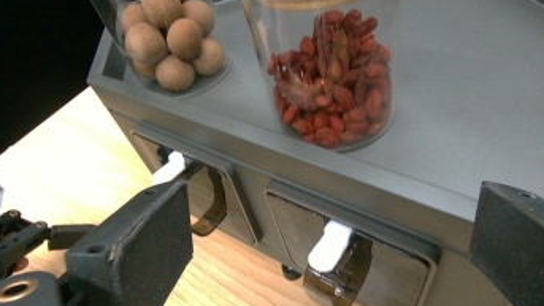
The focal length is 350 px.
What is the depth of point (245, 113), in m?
0.199
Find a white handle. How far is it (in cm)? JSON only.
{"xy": [329, 248], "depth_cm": 15.2}
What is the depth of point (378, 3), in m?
0.121
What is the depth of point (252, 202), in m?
0.203
